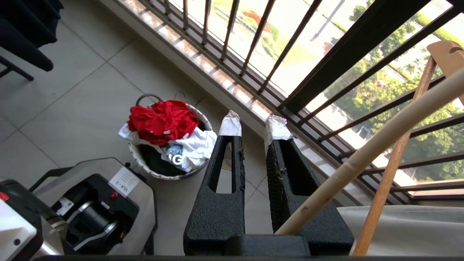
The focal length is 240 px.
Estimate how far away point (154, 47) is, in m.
1.45
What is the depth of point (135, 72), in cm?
147.5
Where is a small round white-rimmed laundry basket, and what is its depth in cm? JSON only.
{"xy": [134, 149], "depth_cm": 103.2}
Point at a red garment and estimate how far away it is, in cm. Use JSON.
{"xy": [163, 122], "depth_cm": 96.1}
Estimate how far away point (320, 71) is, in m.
0.86
